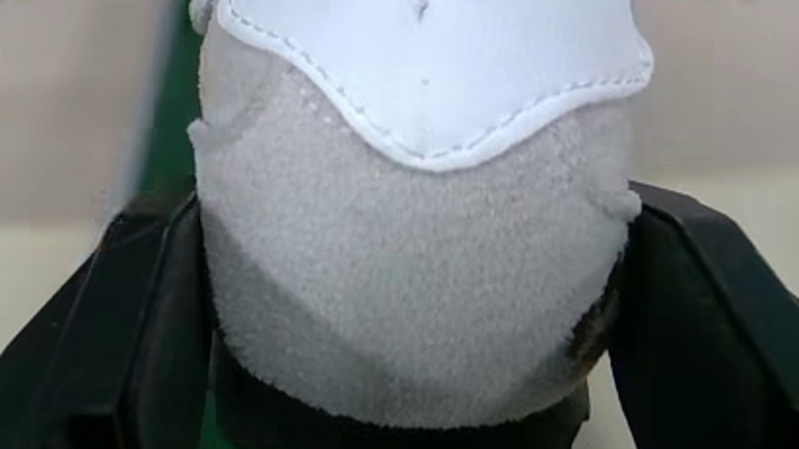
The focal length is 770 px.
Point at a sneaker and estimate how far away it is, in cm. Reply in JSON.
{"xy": [418, 121], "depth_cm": 7.6}
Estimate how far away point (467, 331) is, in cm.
7.9
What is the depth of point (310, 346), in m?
0.083
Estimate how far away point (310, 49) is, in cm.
7.9
